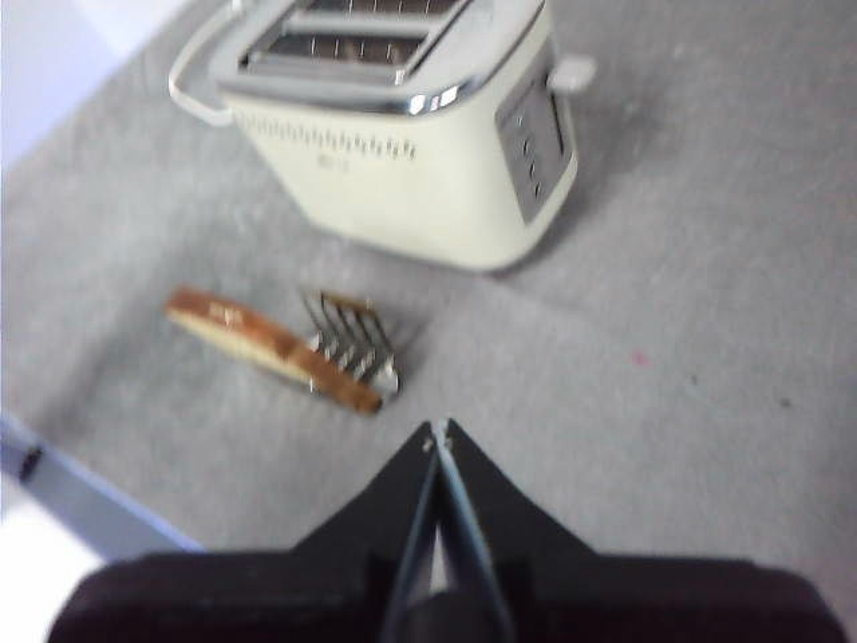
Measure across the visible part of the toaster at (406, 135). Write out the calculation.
Physical span ~ 25.3 cm
Edge pixels: (247, 135), (573, 135)
Apparent span = 573 - 247 = 326 px
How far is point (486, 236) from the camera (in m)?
0.439
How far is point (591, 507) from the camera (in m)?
0.370
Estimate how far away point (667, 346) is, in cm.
41.2
